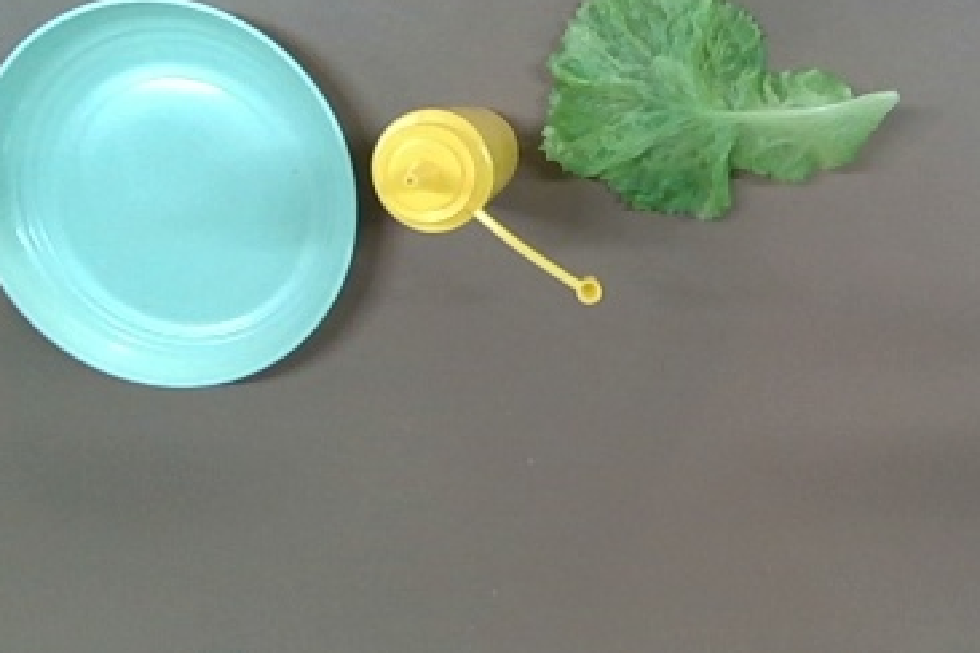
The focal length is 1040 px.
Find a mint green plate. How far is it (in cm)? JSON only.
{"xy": [164, 194], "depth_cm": 54.2}
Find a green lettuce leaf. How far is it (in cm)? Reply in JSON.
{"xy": [689, 100], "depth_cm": 51.7}
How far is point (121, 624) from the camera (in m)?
0.603
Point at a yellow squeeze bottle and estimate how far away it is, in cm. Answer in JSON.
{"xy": [445, 169], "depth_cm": 39.5}
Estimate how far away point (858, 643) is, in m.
0.601
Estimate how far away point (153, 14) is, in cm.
50.9
